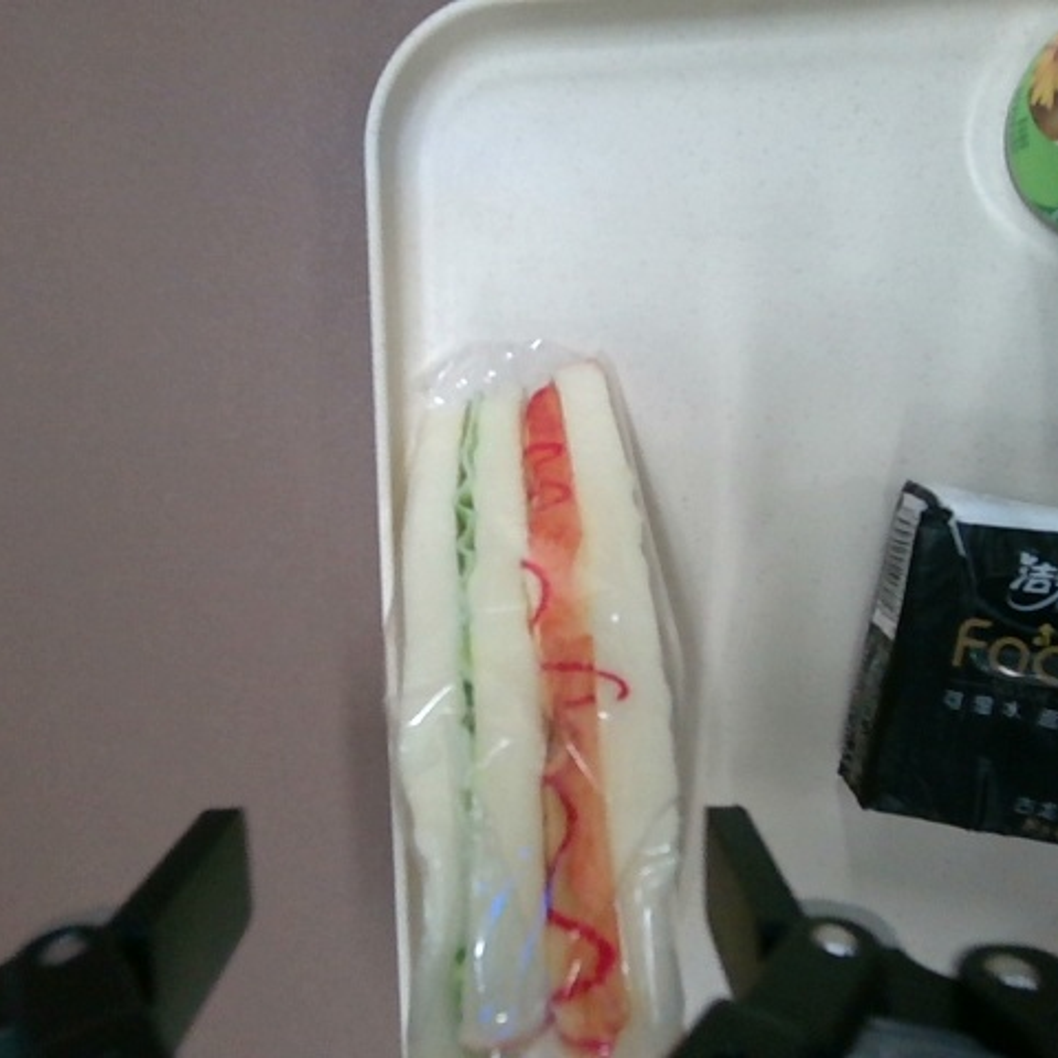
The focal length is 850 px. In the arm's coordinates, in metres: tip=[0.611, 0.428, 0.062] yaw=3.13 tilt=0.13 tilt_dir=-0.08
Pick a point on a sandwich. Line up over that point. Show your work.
Sandwich: pixel (541, 706)
Going straight down, the gripper lands at: (483, 821)
Gap right in the picture ≈ 0.011 m
Gap up in the picture ≈ 0.020 m
Picture right, in the arm's axes = (cos(yaw), sin(yaw)) = (cos(3.13), sin(3.13)) = (-1.000, 0.012)
Picture up, in the arm's axes = (-sin(yaw), cos(yaw)) = (-0.012, -1.000)
Move = gap right · picture right + gap up · picture up = 0.011 · (-1.000, 0.012) + 0.020 · (-0.012, -1.000) = (-0.011, -0.020) m
New position = tip + move = (0.611, 0.428) + (-0.011, -0.020) = (0.600, 0.408) m
Distance to move = √((-0.011)² + (-0.020)²) = 0.023 m
Lined up to begin with (within 0.02 m)? 0.023 ≥ 0.02, so no
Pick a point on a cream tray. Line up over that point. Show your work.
Cream tray: pixel (748, 265)
Going straight down, the gripper lands at: (483, 821)
Gap right in the picture ≈ 0.054 m
Gap up in the picture ≈ 0.109 m
Picture right, in the arm's axes = (cos(yaw), sin(yaw)) = (cos(3.13), sin(3.13)) = (-1.000, 0.012)
Picture up, in the arm's axes = (-sin(yaw), cos(yaw)) = (-0.012, -1.000)
Move = gap right · picture right + gap up · picture up = 0.054 · (-1.000, 0.012) + 0.109 · (-0.012, -1.000) = (-0.055, -0.108) m
New position = tip + move = (0.611, 0.428) + (-0.055, -0.108) = (0.556, 0.320) m
Distance to move = √((-0.055)² + (-0.108)²) = 0.121 m
Lined up to begin with (within 0.02 m)? 0.121 ≥ 0.02, so no
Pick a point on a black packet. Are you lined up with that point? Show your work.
Black packet: pixel (999, 660)
Going straight down, the gripper lands at: (483, 821)
Gap right in the picture ≈ 0.105 m
Gap up in the picture ≈ 0.019 m
Picture right, in the arm's axes = (cos(yaw), sin(yaw)) = (cos(3.13), sin(3.13)) = (-1.000, 0.012)
Picture up, in the arm's axes = (-sin(yaw), cos(yaw)) = (-0.012, -1.000)
Move = gap right · picture right + gap up · picture up = 0.105 · (-1.000, 0.012) + 0.019 · (-0.012, -1.000) = (-0.105, -0.018) m
New position = tip + move = (0.611, 0.428) + (-0.105, -0.018) = (0.506, 0.410) m
Distance to move = √((-0.105)² + (-0.018)²) = 0.107 m
Lined up (within 0.02 m)? 0.107 ≥ 0.02, so no
